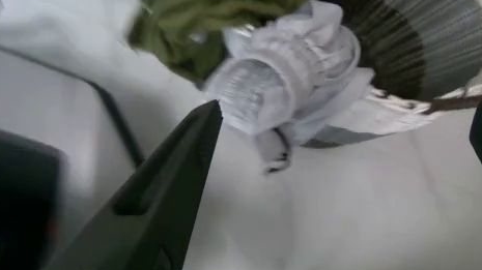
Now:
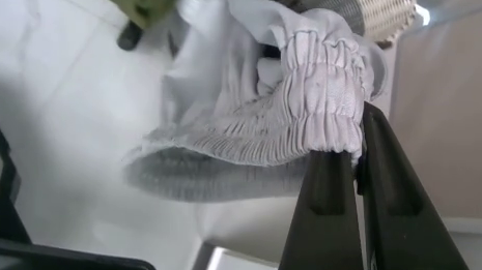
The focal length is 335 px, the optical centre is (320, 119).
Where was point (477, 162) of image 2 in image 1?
out of view
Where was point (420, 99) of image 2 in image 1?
out of view
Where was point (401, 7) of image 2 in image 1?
out of view
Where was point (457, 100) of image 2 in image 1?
out of view
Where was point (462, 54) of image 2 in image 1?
out of view
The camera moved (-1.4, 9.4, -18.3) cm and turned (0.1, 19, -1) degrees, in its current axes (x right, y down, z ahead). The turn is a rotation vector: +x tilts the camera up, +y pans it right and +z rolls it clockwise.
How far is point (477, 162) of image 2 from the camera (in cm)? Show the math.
Match in image 1: out of view, so can't triangulate
Depth by eye: about 100.5 cm
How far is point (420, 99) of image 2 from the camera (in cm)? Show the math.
Match in image 1: out of view, so can't triangulate
Depth by eye: about 126.2 cm
